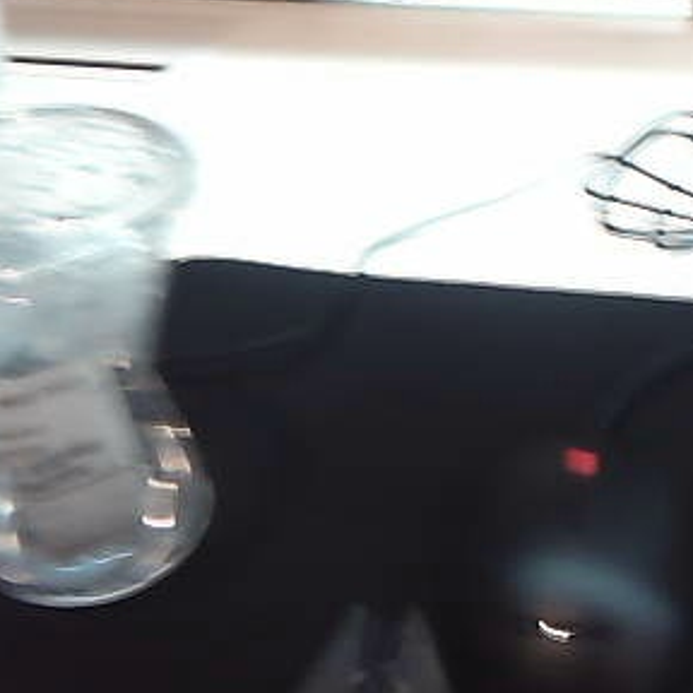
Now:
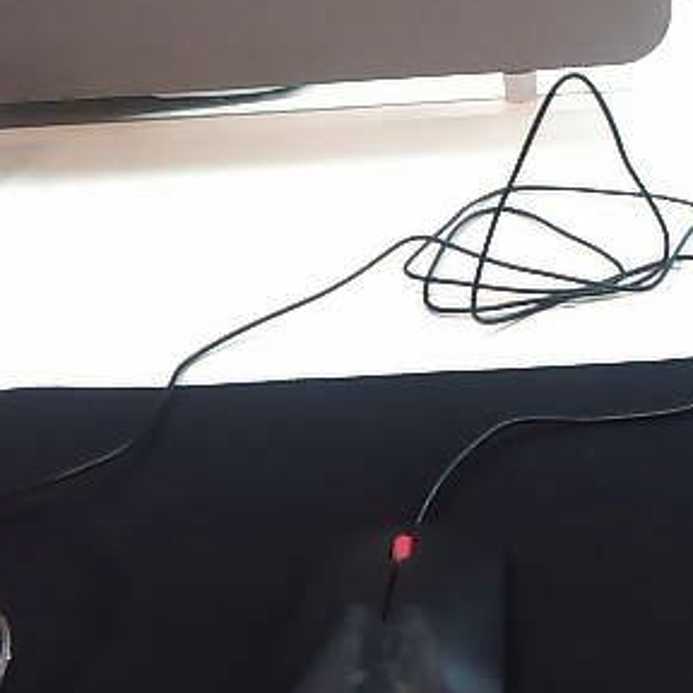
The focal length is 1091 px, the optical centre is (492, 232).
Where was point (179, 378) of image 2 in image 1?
[365, 267]
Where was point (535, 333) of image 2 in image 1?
out of view
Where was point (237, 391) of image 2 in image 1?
[423, 288]
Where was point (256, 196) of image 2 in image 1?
[435, 93]
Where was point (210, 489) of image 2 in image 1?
[393, 379]
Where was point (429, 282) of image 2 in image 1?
[607, 201]
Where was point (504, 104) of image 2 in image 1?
[685, 24]
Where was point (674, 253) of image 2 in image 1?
out of view
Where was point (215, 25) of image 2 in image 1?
out of view
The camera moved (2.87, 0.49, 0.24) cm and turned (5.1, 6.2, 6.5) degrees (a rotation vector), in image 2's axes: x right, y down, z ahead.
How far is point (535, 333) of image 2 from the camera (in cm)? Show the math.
Match in image 1: out of view, so can't triangulate
Depth by eye ≈ 46.2 cm
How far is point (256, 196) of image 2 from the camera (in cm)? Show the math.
Match in image 1: (435, 93)
Lens distortion: small
Without the rotation = (435, 93) rotated by (-5.1, -6.2, -6.5) degrees = (306, 204)
Shift in x = 306 - 256 = 50 px
Pixels from centre = 306 - 492 = -186 px
Depth = (focal length × move right - pixels from centre × move ahead) / shift = (1091 × 2.87 - (-186) × 0.24) / 50 = (3131.17 - (-44.64)) / 50 = 3175.81 / 50 = 63.5 cm
